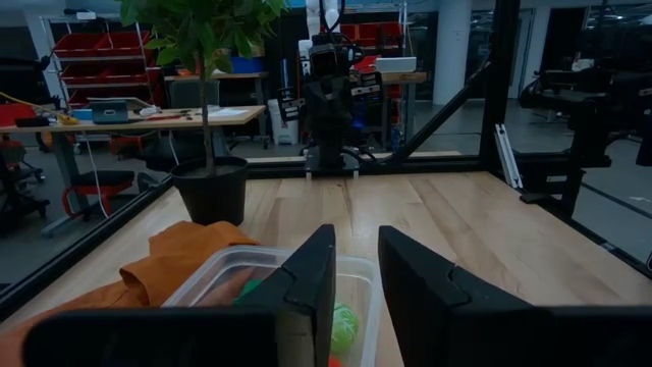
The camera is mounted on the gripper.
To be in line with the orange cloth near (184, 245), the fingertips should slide 190 millimeters to the left.
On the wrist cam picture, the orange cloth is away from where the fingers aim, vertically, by 153 millimeters down.
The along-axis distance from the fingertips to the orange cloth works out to 264 millimeters.
